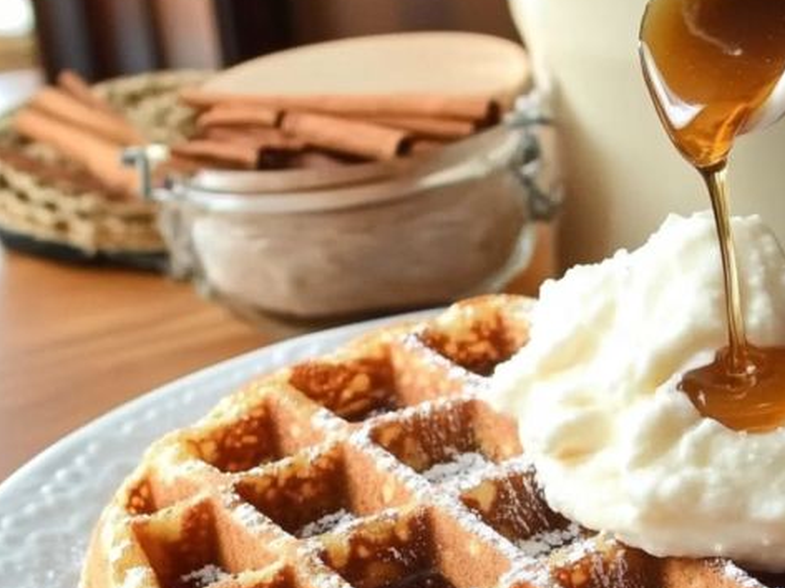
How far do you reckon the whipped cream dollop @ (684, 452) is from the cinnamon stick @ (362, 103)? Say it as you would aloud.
Eight inches.
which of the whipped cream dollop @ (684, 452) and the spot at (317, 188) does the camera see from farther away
The spot at (317, 188).
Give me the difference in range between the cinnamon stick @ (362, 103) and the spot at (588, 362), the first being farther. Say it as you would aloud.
Six inches.
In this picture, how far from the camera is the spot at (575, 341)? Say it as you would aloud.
Fifteen inches.
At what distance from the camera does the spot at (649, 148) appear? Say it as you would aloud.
Twenty inches.
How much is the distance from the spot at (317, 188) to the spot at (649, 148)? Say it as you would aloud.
Three inches.
